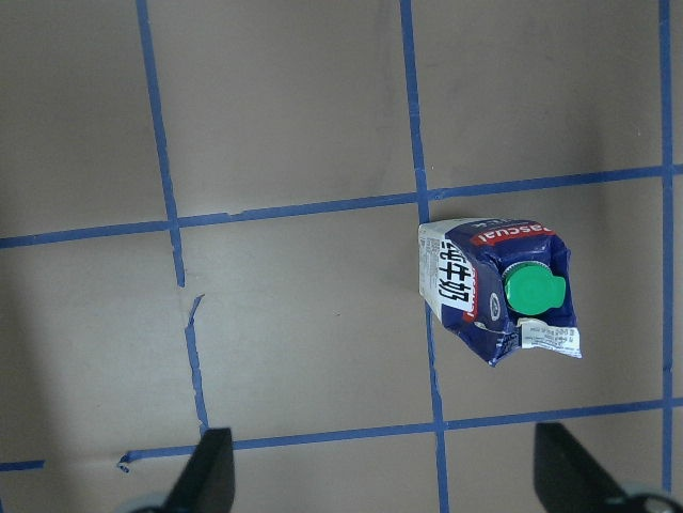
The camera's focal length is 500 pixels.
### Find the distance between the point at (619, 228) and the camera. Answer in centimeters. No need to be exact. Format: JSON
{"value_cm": 48}

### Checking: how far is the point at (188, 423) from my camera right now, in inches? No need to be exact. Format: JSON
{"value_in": 20}

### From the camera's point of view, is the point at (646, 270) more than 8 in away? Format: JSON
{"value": true}

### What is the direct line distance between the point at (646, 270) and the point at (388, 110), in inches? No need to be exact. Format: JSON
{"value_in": 12}

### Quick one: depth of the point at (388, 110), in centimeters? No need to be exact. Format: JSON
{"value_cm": 47}

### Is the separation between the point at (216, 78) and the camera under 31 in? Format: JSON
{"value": true}

